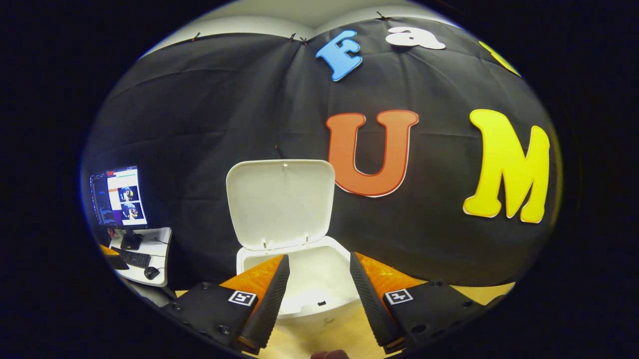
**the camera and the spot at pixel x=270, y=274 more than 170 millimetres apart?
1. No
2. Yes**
1.

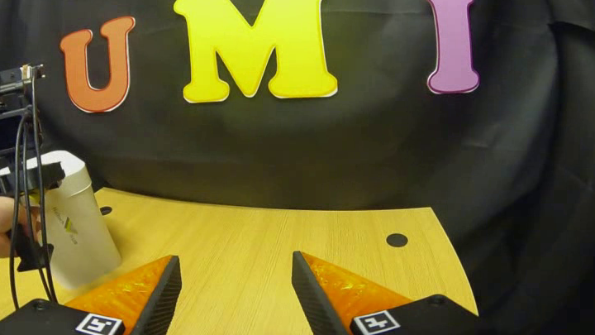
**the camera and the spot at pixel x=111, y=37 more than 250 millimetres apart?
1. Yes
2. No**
1.

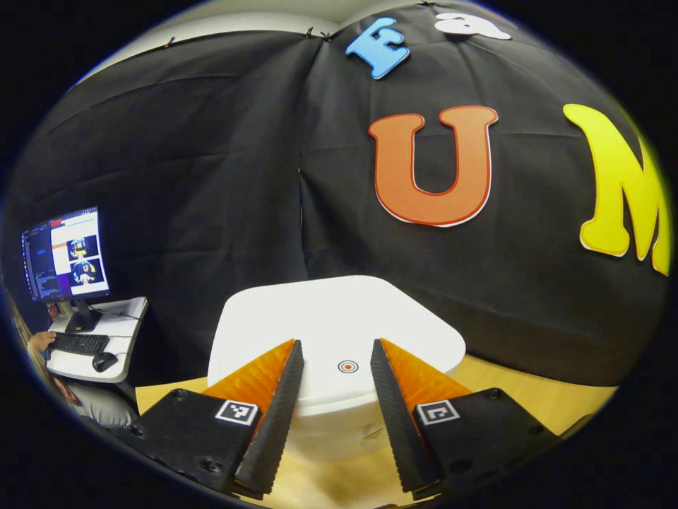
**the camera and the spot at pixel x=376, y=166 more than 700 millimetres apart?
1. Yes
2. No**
2.

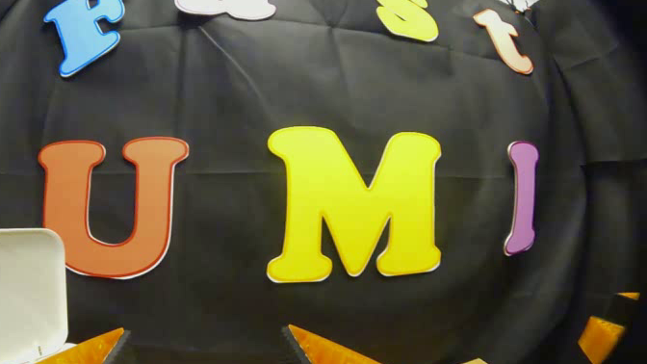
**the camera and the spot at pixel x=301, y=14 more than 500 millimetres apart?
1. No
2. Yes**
2.

